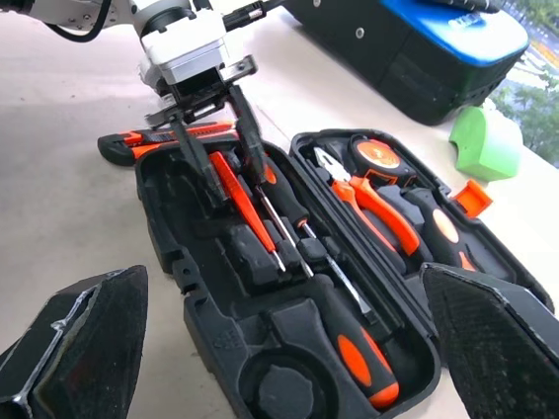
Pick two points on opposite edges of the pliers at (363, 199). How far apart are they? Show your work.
Real size ≈ 13.0 cm
Edge pixels: (315, 148), (414, 252)
Size in the image = √((414 − 315)² + (252 − 148)²) = 144 px
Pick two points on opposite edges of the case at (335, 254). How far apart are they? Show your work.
Real size ≈ 22.8 cm
Edge pixels: (277, 147), (415, 403)
Size in the image = √((415 − 277)² + (403 − 147)²) = 291 px
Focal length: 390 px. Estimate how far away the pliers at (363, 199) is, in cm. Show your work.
Distance from the camera = focal length × real size ÷ size in the image = 390 × 13.0 ÷ 144 = 35.2 cm
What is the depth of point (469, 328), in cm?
8.1
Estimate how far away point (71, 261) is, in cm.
25.6
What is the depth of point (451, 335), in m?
0.09
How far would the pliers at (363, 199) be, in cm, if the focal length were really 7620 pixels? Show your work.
Distance from the camera = focal length × real size ÷ size in the image = 7620 × 13.0 ÷ 144 = 687.9 cm
